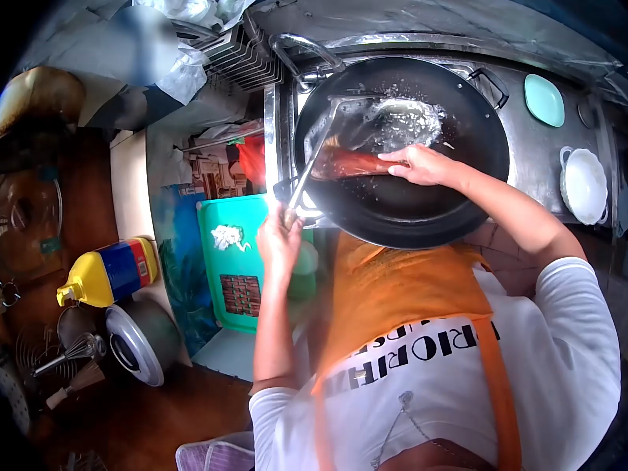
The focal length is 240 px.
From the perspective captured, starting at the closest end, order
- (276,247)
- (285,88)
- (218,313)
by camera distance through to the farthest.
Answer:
(276,247) < (285,88) < (218,313)

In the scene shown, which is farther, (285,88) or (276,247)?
(285,88)

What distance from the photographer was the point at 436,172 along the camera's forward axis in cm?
34.6

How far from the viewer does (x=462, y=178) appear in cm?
31.5

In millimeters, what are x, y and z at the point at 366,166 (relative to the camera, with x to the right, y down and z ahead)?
(105, -141, 471)

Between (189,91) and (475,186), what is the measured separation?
509mm

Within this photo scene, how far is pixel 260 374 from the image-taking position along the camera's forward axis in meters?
0.353

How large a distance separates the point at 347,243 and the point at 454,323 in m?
0.542

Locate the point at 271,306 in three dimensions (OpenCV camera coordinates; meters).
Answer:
(-0.071, 0.114, 0.376)

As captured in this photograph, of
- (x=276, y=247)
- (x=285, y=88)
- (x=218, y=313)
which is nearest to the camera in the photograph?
(x=276, y=247)

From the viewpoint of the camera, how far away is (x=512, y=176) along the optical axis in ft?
1.414

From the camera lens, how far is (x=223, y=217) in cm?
76.4

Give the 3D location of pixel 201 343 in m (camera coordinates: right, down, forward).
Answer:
(-0.415, 0.376, 0.735)

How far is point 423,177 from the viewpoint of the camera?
36.1cm

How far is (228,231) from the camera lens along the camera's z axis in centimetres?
72.8

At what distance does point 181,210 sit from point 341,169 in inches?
20.85

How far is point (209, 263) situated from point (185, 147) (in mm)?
411

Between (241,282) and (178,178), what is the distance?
40.5 centimetres

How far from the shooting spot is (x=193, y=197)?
2.489ft

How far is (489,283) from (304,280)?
80.7cm

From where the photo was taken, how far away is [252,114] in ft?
2.209
